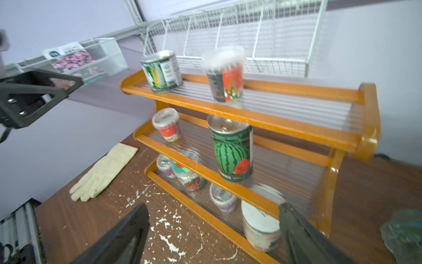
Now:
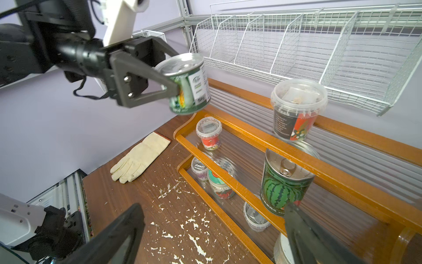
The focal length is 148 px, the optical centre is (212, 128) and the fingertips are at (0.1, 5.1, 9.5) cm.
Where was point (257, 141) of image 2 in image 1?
[198, 109]
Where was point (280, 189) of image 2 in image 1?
[224, 149]
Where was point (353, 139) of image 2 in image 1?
[278, 91]
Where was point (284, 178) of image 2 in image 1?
[222, 134]
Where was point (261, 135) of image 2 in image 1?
[201, 104]
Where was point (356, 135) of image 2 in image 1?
[282, 88]
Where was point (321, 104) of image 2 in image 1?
[238, 58]
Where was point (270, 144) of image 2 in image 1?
[208, 109]
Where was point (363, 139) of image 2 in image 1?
[289, 89]
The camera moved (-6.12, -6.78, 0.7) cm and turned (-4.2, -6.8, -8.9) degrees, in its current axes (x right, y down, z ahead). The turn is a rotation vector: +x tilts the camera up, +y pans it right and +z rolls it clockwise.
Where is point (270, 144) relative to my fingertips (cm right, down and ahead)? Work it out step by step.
Match in image 1: (208, 109)
Lens distortion: small
With the camera's turn undone = (208, 109) rotated by (4.2, 6.8, 8.9) degrees = (230, 99)
Disparity in y = 99 - 144 = -45 px
Pixels from centre = 99 - 128 = -29 px
Depth = (focal length * move down - pixels from centre * move ahead) / disparity = (148 * (-6.78) - (-29) * 0.7) / (-45) = (-1003.44 - (-20.3)) / (-45) = -983.14 / (-45) = 21.8 cm
Right of the camera = (x - centre x) * depth / focal length = (270 - 212) * 21.8 / 148 = 8.5 cm
Down from the camera = (y - centre y) * depth / focal length = (144 - 128) * 21.8 / 148 = 2.4 cm
Offset = (right, down, depth) - fingertips = (8.5, 2.4, 21.8) - (0.1, 5.1, 9.5) = (8.4, -2.7, 12.3) cm
If I closed now, would that point be between the fingertips? no
